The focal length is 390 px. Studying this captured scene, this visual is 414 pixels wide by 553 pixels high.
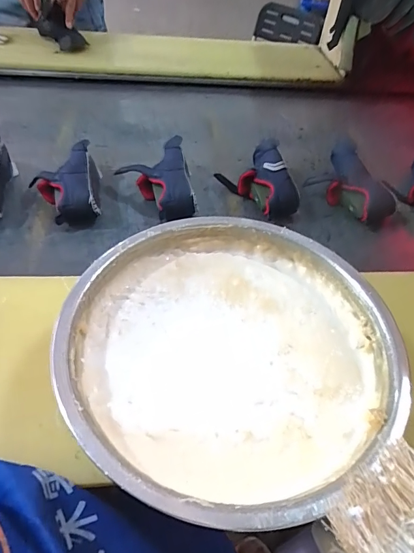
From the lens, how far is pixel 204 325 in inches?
17.10

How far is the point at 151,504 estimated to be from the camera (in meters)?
0.28

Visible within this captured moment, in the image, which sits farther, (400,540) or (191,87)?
(191,87)

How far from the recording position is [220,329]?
0.43m

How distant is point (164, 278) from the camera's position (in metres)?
0.48

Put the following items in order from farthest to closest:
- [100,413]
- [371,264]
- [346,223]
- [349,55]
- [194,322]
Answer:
[349,55]
[346,223]
[371,264]
[194,322]
[100,413]

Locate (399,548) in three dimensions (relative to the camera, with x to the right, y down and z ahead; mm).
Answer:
(58, 81, 115)

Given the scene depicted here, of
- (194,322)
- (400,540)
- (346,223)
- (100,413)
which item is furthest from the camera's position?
(346,223)

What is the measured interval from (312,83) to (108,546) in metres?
1.13

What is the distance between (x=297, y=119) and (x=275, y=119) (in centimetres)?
7.2

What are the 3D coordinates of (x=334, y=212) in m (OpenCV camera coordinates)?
(0.252, -0.126, 0.759)

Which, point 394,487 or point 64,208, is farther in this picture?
point 64,208

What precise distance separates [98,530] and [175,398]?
0.444 ft

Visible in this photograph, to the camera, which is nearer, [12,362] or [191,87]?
[12,362]

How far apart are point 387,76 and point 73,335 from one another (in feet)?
3.71

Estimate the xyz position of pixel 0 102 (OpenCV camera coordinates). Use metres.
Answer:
(-0.516, -0.434, 0.965)

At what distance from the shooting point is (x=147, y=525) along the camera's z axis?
385 millimetres

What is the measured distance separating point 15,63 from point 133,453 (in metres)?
1.11

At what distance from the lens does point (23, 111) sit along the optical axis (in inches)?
37.01

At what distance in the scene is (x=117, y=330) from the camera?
1.377 ft

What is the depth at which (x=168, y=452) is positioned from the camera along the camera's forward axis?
337mm

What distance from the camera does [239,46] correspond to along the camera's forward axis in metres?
1.12

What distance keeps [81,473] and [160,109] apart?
2.755ft
